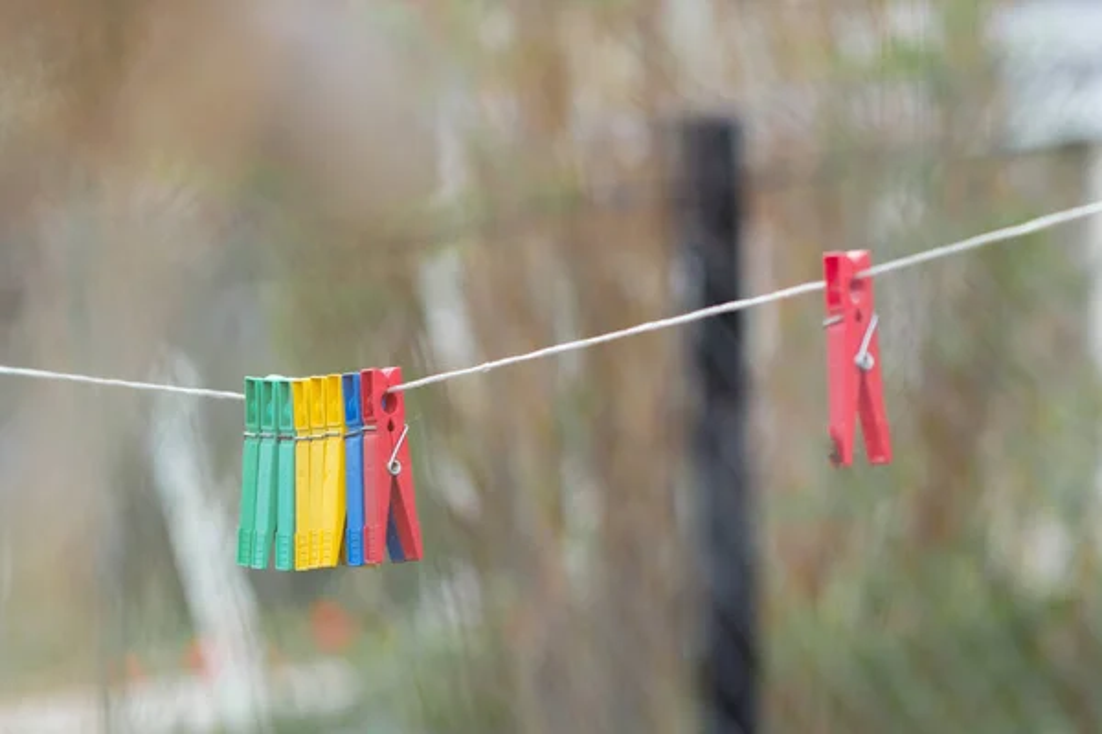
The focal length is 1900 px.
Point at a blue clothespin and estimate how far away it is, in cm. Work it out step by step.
Position in the image: (353, 468)
Endpoints: (351, 373), (355, 564)
Apparent size = √((355 - 351)² + (564 - 373)²) = 191 px
Real size ≈ 6.9 cm
Distance from the camera = focal length × real size / apparent size = 1900 × 6.9 / 191 = 68.6 cm
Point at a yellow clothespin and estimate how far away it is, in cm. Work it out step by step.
Position in the image: (333, 474)
Endpoints: (331, 566), (335, 375)
Apparent size = √((335 - 331)² + (566 - 375)²) = 191 px
Real size ≈ 6.9 cm
Distance from the camera = focal length × real size / apparent size = 1900 × 6.9 / 191 = 68.6 cm
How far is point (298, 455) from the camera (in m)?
0.69
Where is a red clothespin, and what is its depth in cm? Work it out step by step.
Position in the image: (853, 360)
Endpoints: (845, 252), (869, 463)
Apparent size = √((869 - 845)² + (463 - 252)²) = 212 px
Real size ≈ 8.2 cm
Distance from the camera = focal length × real size / apparent size = 1900 × 8.2 / 212 = 73.5 cm
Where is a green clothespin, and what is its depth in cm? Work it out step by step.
Position in the image: (285, 478)
Endpoints: (283, 380), (285, 569)
Apparent size = √((285 - 283)² + (569 - 380)²) = 189 px
Real size ≈ 6.8 cm
Distance from the camera = focal length × real size / apparent size = 1900 × 6.8 / 189 = 68.4 cm
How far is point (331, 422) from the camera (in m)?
0.69
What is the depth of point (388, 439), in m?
0.70
